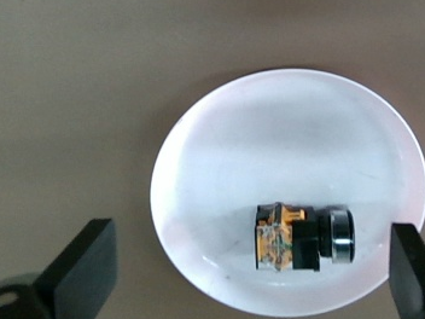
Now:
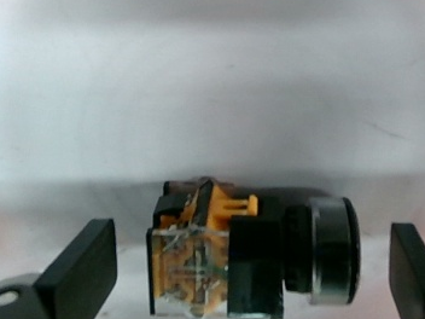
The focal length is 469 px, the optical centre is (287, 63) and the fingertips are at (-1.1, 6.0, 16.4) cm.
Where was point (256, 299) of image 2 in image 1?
[305, 261]
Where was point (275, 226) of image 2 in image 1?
[313, 224]
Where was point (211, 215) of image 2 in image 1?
[282, 219]
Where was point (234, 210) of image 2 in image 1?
[293, 217]
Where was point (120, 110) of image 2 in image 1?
[236, 171]
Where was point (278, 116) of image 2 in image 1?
[312, 170]
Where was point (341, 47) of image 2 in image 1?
[341, 136]
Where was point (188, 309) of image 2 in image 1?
[274, 266]
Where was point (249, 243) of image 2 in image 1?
[301, 232]
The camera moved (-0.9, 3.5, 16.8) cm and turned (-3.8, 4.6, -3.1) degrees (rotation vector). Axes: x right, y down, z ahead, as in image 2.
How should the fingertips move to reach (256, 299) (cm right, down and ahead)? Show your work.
Same point in image 1: (305, 261)
Lens distortion: small
Without the rotation = (305, 261) rotated by (3.8, -4.6, 3.1) degrees = (258, 225)
Disparity in y = 225 - 299 = -74 px
Pixels from centre = 225 - 63 = 162 px
Depth = (focal length * move down - pixels from centre * move ahead) / disparity = (469 * 3.5 - 162 * 16.8) / (-74) = (1641.5 - 2721.6) / (-74) = -1080.1 / (-74) = 14.6 cm
Right of the camera = (x - centre x) * depth / focal length = (256 - 287) * 14.6 / 469 = -1.0 cm
Down from the camera = (y - centre y) * depth / focal length = (299 - 63) * 14.6 / 469 = 7.3 cm
Offset = (right, down, depth) - fingertips = (-1.0, 7.3, 14.6) - (-1.1, 6.0, 16.4) = (0.1, 1.3, -1.8) cm
Between the fingers? maybe
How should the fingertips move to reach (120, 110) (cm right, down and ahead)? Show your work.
Same point in image 1: (236, 171)
Lens distortion: small
Without the rotation = (236, 171) rotated by (3.8, -4.6, 3.1) degrees = (193, 136)
Disparity in x = 193 - 120 = 73 px
Pixels from centre = 193 - 287 = -94 px
Depth = (focal length * move right - pixels from centre * move ahead) / disparity = (469 * (-0.9) - (-94) * 16.8) / 73 = (-422.1 - (-1579.2)) / 73 = 1157.1 / 73 = 15.9 cm
Right of the camera = (x - centre x) * depth / focal length = (120 - 287) * 15.9 / 469 = -5.7 cm
Down from the camera = (y - centre y) * depth / focal length = (110 - 63) * 15.9 / 469 = 1.6 cm
Offset = (right, down, depth) - fingertips = (-5.7, 1.6, 15.9) - (-1.1, 6.0, 16.4) = (-4.6, -4.4, -0.5) cm
Between the fingers? no
